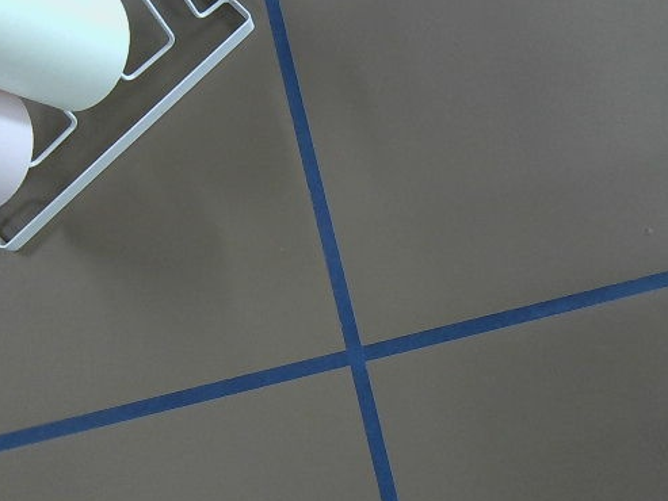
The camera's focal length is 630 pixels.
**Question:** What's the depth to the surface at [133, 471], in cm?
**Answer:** Its depth is about 40.1 centimetres.

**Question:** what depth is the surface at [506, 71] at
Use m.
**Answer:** Its depth is about 0.426 metres.

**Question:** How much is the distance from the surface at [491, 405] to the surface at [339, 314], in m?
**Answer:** I'd say 0.111 metres.

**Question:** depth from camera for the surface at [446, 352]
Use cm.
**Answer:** About 40.1 centimetres.

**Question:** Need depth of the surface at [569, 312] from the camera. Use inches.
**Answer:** 15.8 inches or so.

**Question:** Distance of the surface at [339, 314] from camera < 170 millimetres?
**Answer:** no

